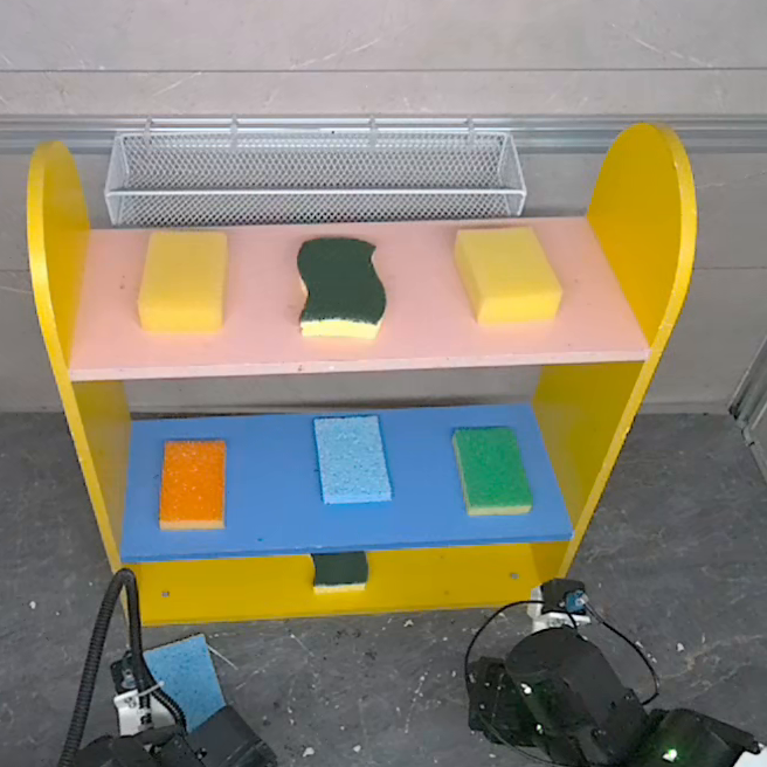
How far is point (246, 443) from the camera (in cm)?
98.5
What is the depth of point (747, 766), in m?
0.553
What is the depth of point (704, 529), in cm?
110.5
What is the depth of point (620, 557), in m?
1.077
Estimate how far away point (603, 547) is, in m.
1.084
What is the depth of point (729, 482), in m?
1.158
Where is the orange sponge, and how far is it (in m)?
(193, 474), 0.947 m
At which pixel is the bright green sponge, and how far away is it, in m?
(493, 477), 0.944 m
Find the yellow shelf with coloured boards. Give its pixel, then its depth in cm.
(345, 416), 100.7 cm
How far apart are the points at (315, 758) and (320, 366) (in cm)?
43.7
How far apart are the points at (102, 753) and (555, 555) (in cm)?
56.5
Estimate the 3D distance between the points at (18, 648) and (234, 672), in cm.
25.8
